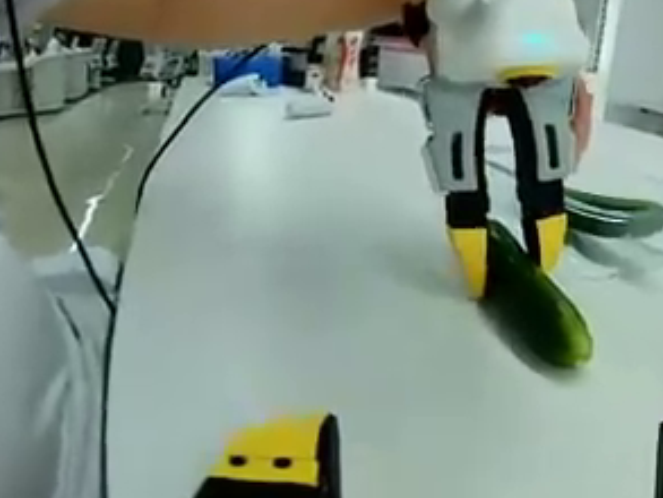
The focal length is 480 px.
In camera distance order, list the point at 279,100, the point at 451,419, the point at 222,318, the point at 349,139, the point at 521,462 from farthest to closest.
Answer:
the point at 279,100
the point at 349,139
the point at 222,318
the point at 451,419
the point at 521,462

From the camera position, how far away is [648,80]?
2457 millimetres

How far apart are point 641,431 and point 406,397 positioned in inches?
4.22

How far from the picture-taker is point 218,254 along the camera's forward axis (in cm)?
34.4

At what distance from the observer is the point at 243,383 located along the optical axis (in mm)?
219

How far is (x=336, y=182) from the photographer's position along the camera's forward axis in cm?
51.6

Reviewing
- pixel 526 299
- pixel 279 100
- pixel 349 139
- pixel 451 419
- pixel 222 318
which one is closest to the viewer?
pixel 451 419

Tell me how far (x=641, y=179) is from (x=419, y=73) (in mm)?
888

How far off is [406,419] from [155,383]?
119 mm

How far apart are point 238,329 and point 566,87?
23.3 cm

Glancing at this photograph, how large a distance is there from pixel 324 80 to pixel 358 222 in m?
1.184

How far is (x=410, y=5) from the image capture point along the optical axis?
0.271 meters

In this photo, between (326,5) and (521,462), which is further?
(326,5)

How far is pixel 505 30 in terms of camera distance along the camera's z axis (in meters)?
0.183

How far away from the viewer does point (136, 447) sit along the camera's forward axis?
177 millimetres

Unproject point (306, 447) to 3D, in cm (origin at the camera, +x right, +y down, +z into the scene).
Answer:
(-0.8, 4.2, 9.8)

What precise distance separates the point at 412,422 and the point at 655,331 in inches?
6.43

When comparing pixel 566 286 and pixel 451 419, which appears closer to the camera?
pixel 451 419

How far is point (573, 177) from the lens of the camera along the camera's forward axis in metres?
0.564

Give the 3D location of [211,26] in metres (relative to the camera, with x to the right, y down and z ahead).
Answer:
(-0.093, -0.145, 0.298)

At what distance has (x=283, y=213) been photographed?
0.422 metres

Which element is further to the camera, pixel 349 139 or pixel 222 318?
pixel 349 139

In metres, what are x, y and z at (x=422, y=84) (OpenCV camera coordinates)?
(0.048, -0.093, 0.255)
